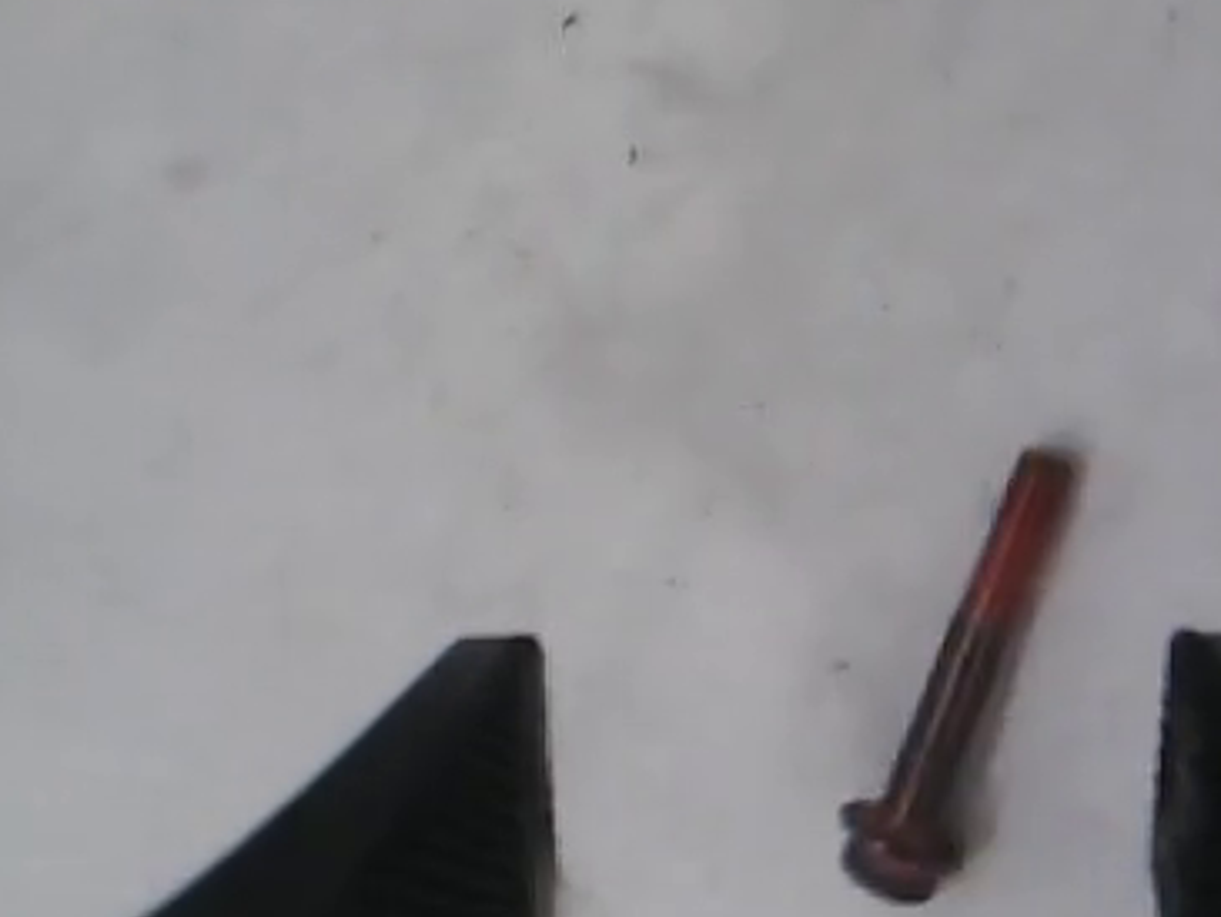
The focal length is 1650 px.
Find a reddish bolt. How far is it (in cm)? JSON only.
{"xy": [961, 681], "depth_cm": 24.0}
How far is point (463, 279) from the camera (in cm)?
30.7
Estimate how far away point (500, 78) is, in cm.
30.7
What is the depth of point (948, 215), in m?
0.27
